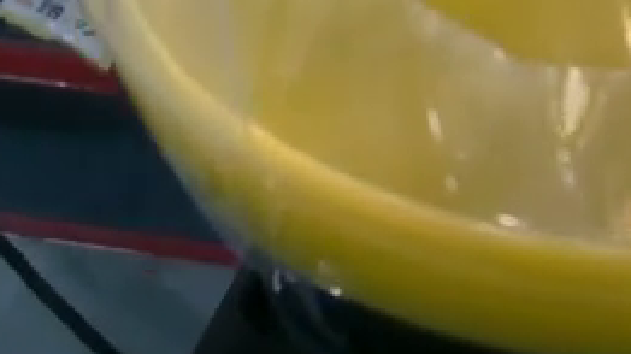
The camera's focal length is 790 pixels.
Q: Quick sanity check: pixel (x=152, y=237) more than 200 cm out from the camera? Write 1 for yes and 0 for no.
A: 0
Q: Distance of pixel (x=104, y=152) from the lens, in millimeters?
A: Somewhere near 1187 mm.
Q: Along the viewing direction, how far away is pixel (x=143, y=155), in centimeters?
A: 117.6 cm or so.
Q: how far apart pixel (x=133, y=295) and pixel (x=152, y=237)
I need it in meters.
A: Just about 0.099 m.
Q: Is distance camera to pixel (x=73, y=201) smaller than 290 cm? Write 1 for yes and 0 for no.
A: 1
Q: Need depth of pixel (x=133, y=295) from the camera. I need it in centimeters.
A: Looks like 119.6 cm.
